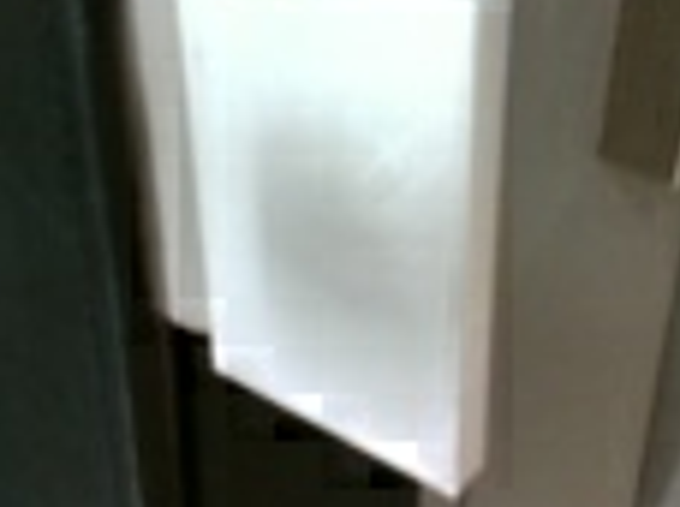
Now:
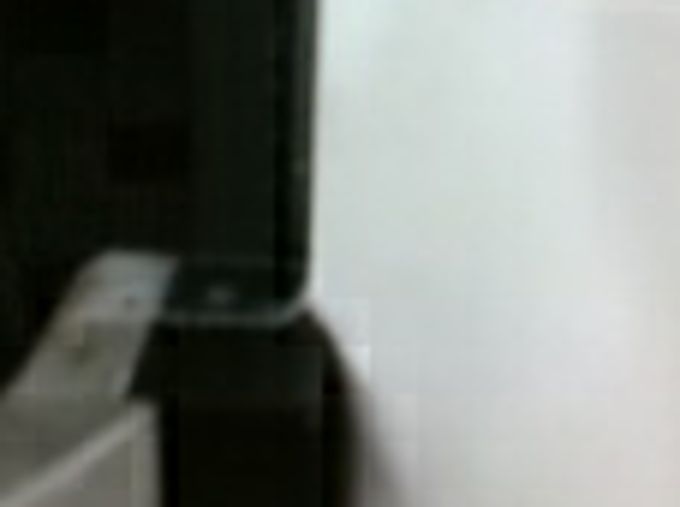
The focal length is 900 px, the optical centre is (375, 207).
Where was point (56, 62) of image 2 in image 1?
out of view
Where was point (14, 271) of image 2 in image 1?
out of view
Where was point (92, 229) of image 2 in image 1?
out of view
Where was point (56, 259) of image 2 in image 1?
out of view
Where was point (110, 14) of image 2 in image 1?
out of view
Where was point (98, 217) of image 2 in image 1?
out of view
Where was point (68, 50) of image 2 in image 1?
out of view
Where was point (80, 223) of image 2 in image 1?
out of view
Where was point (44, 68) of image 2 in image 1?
out of view
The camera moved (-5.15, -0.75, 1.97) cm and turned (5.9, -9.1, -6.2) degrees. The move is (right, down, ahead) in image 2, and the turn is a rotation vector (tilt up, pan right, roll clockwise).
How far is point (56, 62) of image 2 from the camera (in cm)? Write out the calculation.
In image 1: out of view, so can't triangulate
Estimated depth ≈ 33.9 cm
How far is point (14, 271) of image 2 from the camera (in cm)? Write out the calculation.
In image 1: out of view, so can't triangulate
Estimated depth ≈ 36.7 cm
